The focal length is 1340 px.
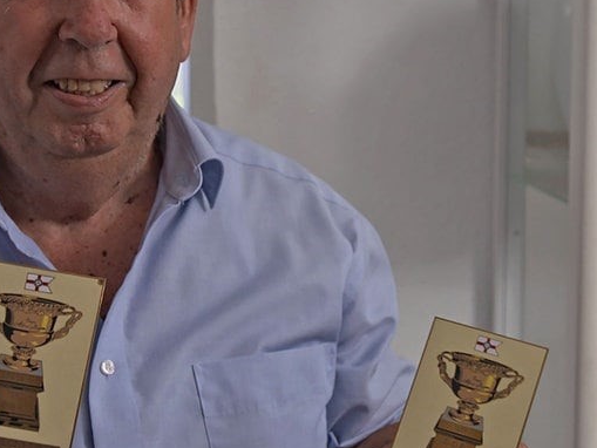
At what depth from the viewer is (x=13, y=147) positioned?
4.16 ft

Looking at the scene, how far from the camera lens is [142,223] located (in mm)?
1379

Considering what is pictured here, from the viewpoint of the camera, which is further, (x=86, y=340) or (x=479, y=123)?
(x=479, y=123)

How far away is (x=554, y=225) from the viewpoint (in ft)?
5.09

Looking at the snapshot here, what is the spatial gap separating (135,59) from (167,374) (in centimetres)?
30

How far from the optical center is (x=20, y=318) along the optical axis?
3.43 ft

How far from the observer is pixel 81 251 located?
1338mm

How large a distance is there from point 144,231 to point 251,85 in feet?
1.43

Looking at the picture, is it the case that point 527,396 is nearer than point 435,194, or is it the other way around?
point 527,396

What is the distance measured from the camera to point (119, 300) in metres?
1.28

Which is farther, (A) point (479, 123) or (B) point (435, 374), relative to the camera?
(A) point (479, 123)

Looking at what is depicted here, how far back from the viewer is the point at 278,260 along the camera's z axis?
4.51 ft

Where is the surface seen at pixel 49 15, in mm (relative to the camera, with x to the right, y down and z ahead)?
(-221, -185, 1191)

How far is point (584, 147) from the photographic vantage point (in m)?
1.41

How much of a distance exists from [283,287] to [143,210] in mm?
167

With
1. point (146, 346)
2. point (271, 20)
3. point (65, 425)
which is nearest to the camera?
point (65, 425)

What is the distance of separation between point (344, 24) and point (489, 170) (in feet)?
0.92

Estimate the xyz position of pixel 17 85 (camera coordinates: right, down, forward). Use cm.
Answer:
(-25, -12, 120)

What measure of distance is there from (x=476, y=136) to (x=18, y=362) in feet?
2.98

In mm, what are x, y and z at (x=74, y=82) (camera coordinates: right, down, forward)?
(-200, -126, 1197)

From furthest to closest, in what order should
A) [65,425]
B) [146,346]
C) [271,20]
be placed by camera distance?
[271,20]
[146,346]
[65,425]

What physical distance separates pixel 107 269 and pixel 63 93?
0.70ft

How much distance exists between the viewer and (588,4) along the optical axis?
54.4 inches
